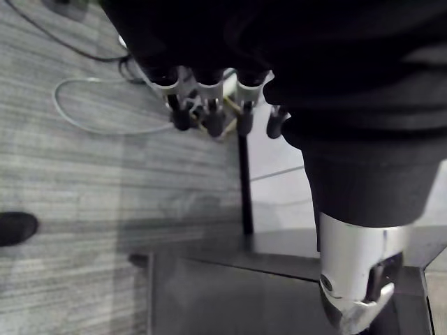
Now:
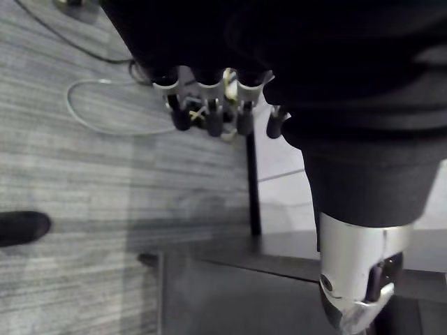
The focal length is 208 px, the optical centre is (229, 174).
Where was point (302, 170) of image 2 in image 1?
[295, 170]
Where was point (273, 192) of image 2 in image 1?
[265, 191]
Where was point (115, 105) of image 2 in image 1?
[105, 104]
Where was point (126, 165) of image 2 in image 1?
[116, 164]
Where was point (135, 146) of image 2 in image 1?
[125, 145]
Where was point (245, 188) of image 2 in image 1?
[237, 187]
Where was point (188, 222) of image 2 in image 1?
[180, 222]
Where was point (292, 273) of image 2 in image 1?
[278, 271]
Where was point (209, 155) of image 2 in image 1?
[201, 154]
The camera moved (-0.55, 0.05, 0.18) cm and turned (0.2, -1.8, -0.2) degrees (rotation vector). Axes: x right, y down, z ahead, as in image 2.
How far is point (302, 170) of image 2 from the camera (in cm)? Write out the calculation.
Match in image 1: (295, 170)
Lens distortion: small
Corrected for the turn = (295, 170) rotated by (-0.2, 1.8, 0.2) degrees = (302, 171)
Parallax in y = 171 − 170 = 1 px, too small to triangulate
Depth by eye ≈ 68.6 cm
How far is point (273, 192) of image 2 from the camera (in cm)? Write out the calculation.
Match in image 1: (265, 191)
Lens distortion: small
Corrected for the turn = (265, 191) rotated by (-0.2, 1.8, 0.2) degrees = (272, 192)
Parallax in x = 272 − 273 = -1 px, too small to triangulate
Depth by eye ≈ 77.5 cm
